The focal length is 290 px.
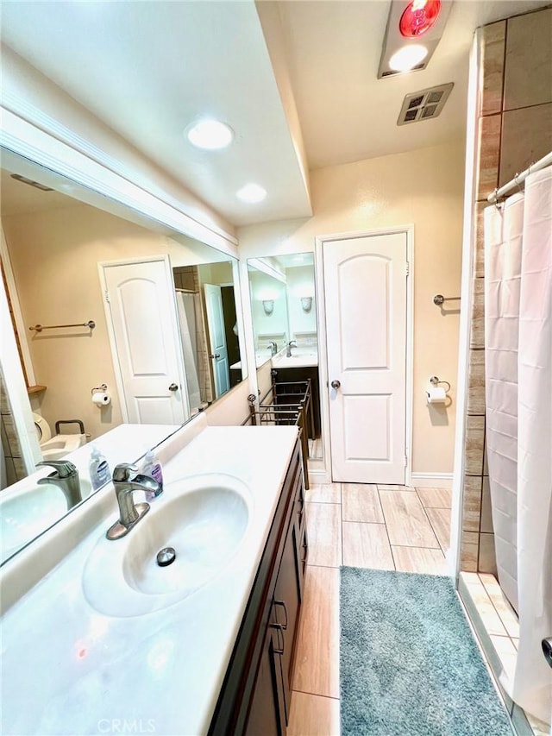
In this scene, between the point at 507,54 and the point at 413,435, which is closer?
the point at 507,54

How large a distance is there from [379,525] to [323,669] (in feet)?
3.20

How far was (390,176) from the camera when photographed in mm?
2096

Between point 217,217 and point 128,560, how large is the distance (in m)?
2.02

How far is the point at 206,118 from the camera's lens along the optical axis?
3.51 feet

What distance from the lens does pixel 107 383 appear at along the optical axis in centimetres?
110

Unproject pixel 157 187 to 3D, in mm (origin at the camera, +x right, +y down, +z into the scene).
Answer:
(-546, -830, 1334)

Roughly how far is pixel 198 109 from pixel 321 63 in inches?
26.3

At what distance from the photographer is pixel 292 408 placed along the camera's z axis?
106 inches

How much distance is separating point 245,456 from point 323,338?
53.8 inches

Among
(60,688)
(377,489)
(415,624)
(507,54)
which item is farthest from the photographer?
(377,489)

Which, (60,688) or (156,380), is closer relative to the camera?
(60,688)

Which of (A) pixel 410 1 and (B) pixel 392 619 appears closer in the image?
(A) pixel 410 1

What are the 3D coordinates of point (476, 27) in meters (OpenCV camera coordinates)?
(0.78, -1.33, 1.13)

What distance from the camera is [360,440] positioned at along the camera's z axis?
2.49 m

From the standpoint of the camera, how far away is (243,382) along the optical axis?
8.23 feet

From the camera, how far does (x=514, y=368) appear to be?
1.11 metres

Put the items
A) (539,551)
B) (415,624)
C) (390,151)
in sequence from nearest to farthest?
(539,551) < (415,624) < (390,151)

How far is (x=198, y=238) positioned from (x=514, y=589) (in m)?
2.34

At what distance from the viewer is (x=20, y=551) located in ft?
2.34

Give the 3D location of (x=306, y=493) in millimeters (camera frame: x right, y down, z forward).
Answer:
(263, 1080, 2484)

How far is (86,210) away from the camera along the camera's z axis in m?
1.04

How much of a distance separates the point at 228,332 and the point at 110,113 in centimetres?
148
